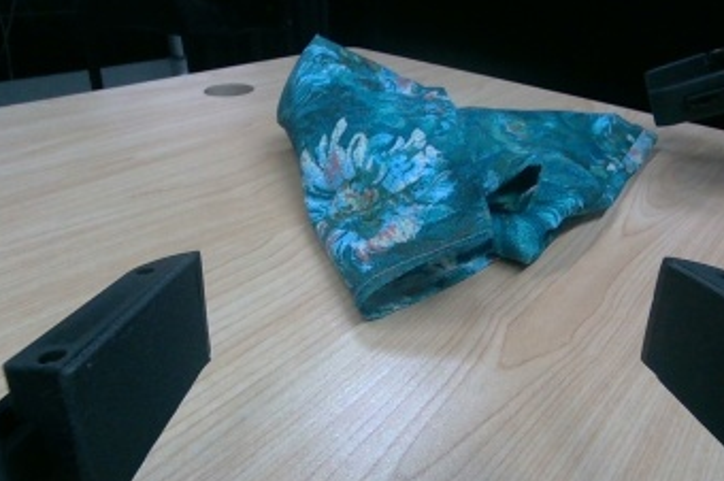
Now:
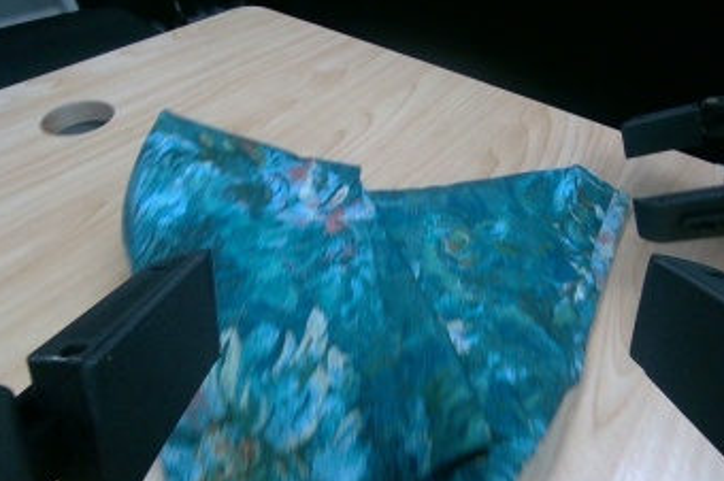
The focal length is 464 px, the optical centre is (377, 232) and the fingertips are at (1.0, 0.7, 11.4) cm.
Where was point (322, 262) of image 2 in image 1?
[422, 111]
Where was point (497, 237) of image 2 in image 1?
[546, 127]
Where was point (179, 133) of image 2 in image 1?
[327, 46]
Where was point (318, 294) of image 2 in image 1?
[419, 123]
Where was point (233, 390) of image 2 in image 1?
[361, 161]
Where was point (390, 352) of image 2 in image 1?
[468, 155]
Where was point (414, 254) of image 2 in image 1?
[484, 129]
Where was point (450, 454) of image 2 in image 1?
[512, 172]
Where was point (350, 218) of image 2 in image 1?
[440, 97]
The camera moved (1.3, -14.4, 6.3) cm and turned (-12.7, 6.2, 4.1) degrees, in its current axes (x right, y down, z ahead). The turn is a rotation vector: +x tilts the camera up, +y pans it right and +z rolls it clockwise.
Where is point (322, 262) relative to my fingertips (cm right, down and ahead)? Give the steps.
Same point in image 1: (422, 111)
Lens distortion: small
Corrected for the turn = (422, 111) rotated by (12.7, -6.2, -4.1) degrees = (360, -8)
Parallax in y = -8 - 262 = -270 px
Pixels from centre = -8 - 232 = -240 px
Depth = (focal length × move down - pixels from centre × move ahead) / parallax = (464 × (-14.4) - (-240) × 6.3) / (-270) = (-6681.6 - (-1512)) / (-270) = -5169.6 / (-270) = 19.1 cm
Right of the camera = (x - centre x) × depth / focal length = (322 - 377) × 19.1 / 464 = -2.3 cm
Down from the camera = (y - centre y) × depth / focal length = (262 - 232) × 19.1 / 464 = 1.2 cm
From the fingertips = (right, down, depth) - fingertips = (-2.3, 1.2, 19.1) - (1.0, 0.7, 11.4) = (-3.3, 0.5, 7.7) cm
Would the fingertips close on that exact spot? no
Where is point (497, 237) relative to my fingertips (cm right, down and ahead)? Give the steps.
Same point in image 1: (546, 127)
Lens distortion: small
Corrected for the turn = (546, 127) rotated by (12.7, -6.2, -4.1) degrees = (490, 6)
Parallax in y = 6 - 237 = -231 px
Pixels from centre = 6 - 232 = -226 px
Depth = (focal length × move down - pixels from centre × move ahead) / parallax = (464 × (-14.4) - (-226) × 6.3) / (-231) = (-6681.6 - (-1423.8)) / (-231) = -5257.8 / (-231) = 22.8 cm
Right of the camera = (x - centre x) × depth / focal length = (497 - 377) × 22.8 / 464 = 5.9 cm
Down from the camera = (y - centre y) × depth / focal length = (237 - 232) × 22.8 / 464 = 0.2 cm
From the fingertips = (right, down, depth) - fingertips = (5.9, 0.2, 22.8) - (1.0, 0.7, 11.4) = (4.9, -0.5, 11.4) cm
Would the fingertips close on that exact spot? no
